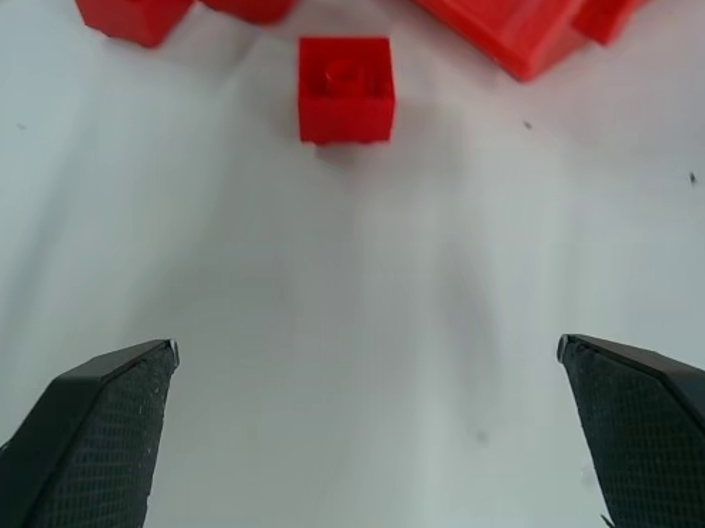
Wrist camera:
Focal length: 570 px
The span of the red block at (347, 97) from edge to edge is 3 centimetres.
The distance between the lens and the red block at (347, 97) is 18 centimetres.
